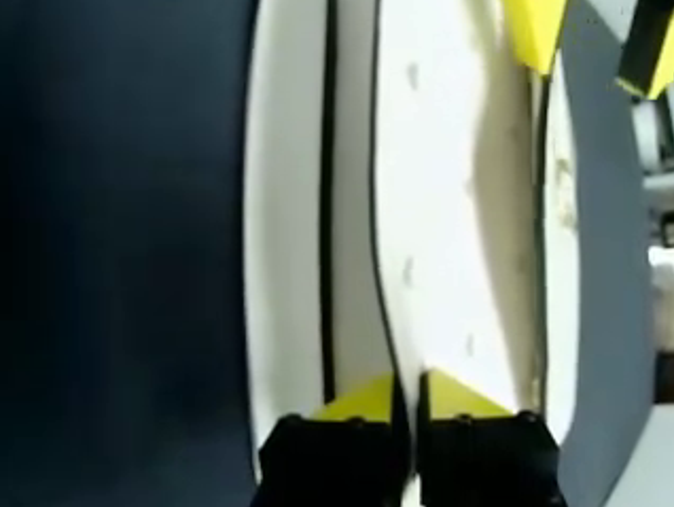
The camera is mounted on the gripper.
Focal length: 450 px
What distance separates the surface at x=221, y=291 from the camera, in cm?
about 12.7 cm
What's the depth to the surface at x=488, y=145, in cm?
about 13.7 cm
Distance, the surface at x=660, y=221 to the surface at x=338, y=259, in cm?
about 299.1 cm
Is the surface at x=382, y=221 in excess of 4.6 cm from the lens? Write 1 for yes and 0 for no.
1
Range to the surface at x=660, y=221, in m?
about 2.328 m
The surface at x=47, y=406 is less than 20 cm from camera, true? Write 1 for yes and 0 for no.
1
